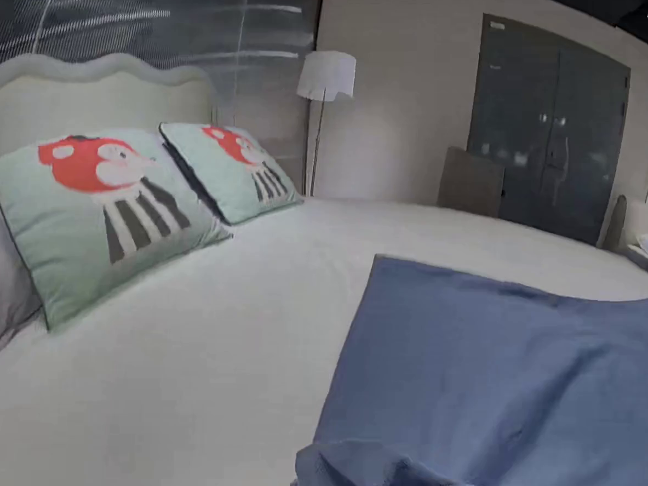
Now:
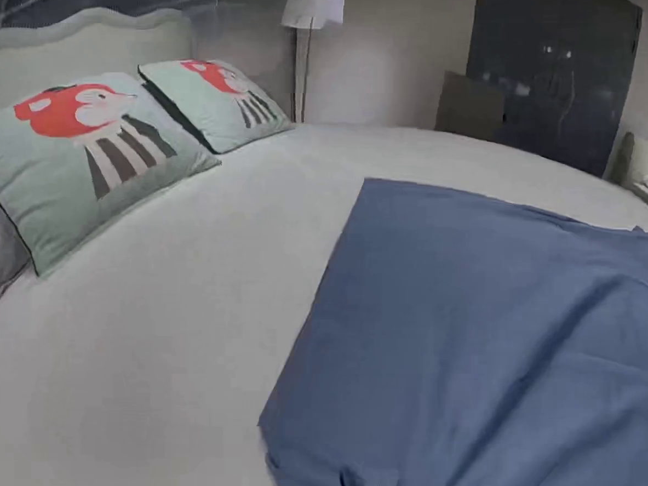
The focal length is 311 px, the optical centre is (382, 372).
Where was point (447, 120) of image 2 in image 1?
[449, 196]
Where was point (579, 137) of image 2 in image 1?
[574, 205]
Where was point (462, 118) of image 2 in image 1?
[463, 193]
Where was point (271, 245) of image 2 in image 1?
[281, 333]
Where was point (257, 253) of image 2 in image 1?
[267, 341]
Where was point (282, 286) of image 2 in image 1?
[291, 379]
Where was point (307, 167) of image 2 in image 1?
[316, 247]
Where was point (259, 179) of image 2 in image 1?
[270, 258]
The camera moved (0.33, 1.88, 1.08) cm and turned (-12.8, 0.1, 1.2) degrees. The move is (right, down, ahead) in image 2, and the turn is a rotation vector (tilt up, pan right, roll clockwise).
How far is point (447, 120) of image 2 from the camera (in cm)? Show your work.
Match in image 1: (449, 196)
Lens distortion: too large to triangulate
Depth ≈ 138.0 cm
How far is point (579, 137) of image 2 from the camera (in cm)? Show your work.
Match in image 1: (574, 205)
Lens distortion: too large to triangulate
Depth ≈ 186.9 cm
